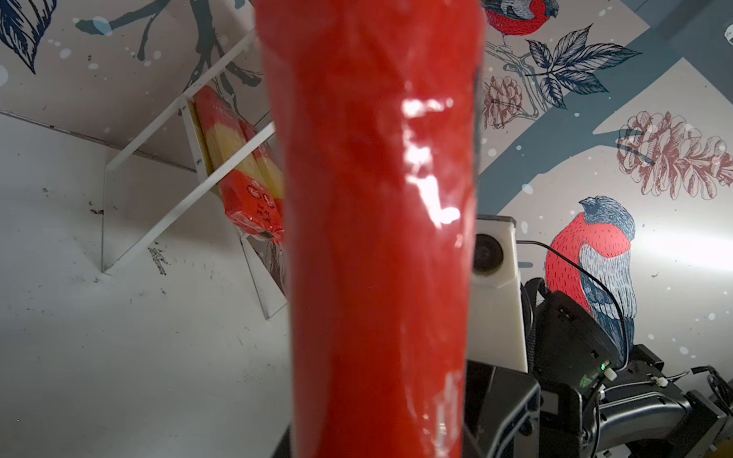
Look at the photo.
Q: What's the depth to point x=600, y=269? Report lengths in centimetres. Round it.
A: Approx. 71 centimetres
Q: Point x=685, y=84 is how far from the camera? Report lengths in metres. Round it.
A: Approx. 0.67 metres
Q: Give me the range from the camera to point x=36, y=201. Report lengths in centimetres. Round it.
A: Approx. 40 centimetres
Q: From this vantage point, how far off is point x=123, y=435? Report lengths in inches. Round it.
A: Approx. 13 inches
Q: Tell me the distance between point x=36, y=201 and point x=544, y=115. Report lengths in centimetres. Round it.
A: Approx. 85 centimetres
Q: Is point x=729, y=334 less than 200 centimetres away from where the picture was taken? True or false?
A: True
